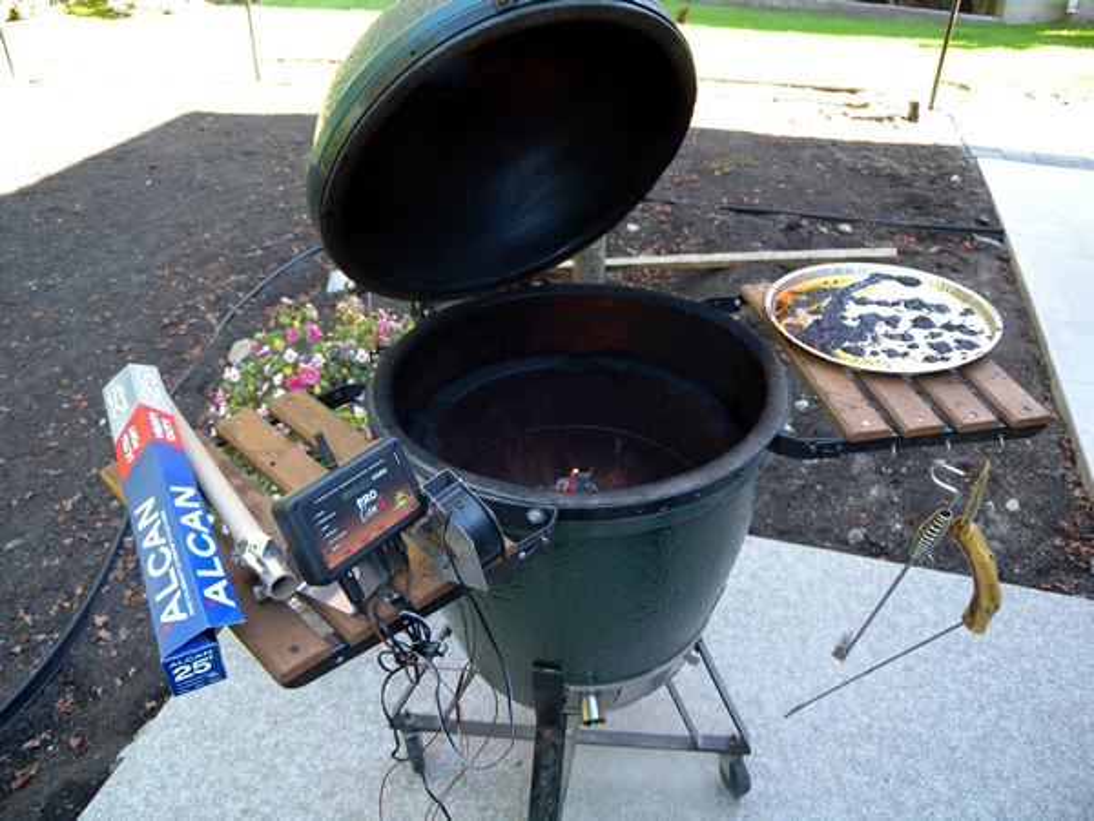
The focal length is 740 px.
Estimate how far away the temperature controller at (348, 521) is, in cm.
104.4
